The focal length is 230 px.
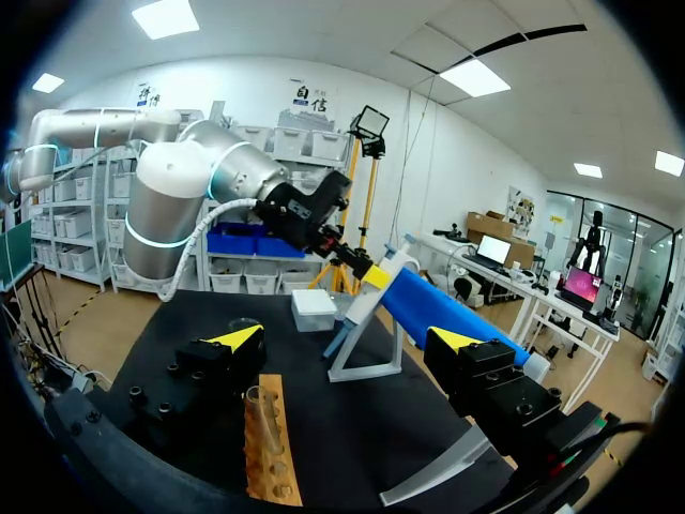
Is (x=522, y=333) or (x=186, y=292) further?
(x=522, y=333)

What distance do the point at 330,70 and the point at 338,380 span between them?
277.9cm

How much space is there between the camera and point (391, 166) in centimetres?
248.4

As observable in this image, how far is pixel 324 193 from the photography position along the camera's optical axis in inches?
10.67

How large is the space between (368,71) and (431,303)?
9.067 ft

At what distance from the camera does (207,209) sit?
61.44 inches

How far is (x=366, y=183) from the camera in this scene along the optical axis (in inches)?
95.78

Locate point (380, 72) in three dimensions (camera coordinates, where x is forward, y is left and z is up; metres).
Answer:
(1.976, -0.382, 2.045)

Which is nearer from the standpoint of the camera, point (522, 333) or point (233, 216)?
point (522, 333)

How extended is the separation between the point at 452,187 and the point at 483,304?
170.1 cm

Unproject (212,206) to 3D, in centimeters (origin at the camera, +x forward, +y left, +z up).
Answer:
(157.8, 109.3, 36.3)

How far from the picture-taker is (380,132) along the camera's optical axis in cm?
170.6

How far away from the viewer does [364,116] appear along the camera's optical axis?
148.6 centimetres

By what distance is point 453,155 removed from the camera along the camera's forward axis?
2.721 m

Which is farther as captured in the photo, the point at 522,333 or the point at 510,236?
the point at 510,236

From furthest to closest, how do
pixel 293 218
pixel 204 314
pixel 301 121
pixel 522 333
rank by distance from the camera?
pixel 301 121 > pixel 522 333 > pixel 204 314 > pixel 293 218

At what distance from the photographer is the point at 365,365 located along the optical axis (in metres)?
0.471

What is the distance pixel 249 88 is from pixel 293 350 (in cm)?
250.2

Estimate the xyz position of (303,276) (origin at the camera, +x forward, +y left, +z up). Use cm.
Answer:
(222.3, 43.7, -25.9)

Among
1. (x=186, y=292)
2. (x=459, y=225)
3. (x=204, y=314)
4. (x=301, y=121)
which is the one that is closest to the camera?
(x=204, y=314)

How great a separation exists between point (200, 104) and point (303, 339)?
2547 millimetres

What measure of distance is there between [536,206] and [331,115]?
15.469ft

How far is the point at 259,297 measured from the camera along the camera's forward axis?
703 millimetres
